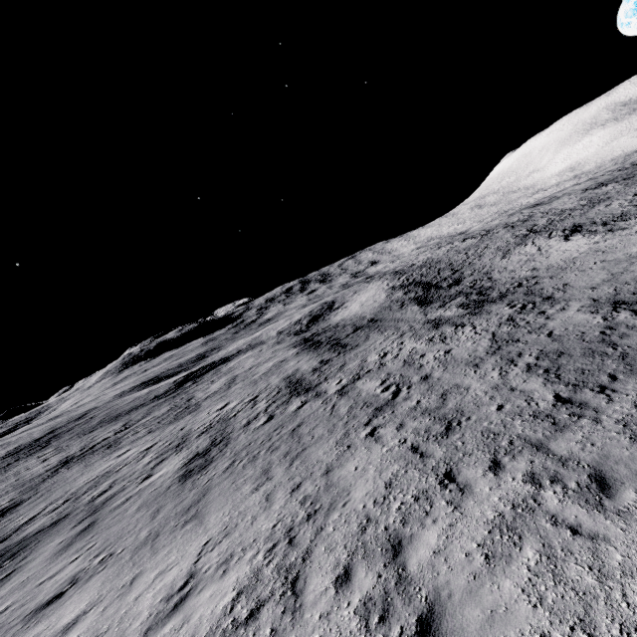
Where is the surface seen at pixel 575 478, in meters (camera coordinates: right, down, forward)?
(4.93, 3.06, 6.11)

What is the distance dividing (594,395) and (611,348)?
3.44 meters

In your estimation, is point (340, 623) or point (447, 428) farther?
point (447, 428)

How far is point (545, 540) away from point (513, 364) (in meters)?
8.57

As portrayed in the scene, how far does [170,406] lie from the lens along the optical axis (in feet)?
110

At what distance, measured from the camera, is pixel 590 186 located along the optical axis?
63406 mm

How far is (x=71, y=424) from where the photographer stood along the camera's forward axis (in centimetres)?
4494

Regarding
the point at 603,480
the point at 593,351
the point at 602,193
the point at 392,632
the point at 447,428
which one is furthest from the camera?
the point at 602,193

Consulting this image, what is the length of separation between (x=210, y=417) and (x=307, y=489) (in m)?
16.2

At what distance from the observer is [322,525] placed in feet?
25.7

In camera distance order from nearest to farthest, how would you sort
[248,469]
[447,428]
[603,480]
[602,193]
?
[603,480] < [447,428] < [248,469] < [602,193]

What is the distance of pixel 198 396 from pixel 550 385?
30.4 meters

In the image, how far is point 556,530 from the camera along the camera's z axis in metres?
5.21

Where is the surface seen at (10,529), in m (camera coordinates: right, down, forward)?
(-17.45, 11.93, 18.05)

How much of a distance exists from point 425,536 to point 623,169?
309 feet

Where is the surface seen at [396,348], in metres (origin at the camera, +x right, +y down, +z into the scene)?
(5.31, 2.06, 21.64)

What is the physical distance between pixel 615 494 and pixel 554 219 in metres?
55.7

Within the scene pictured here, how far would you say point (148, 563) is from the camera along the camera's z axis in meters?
9.49

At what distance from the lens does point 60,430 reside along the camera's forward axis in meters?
43.5

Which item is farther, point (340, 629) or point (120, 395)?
point (120, 395)

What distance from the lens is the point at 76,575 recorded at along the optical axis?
10.6 m

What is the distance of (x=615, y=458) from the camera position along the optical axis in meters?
6.18

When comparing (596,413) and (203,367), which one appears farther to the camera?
(203,367)
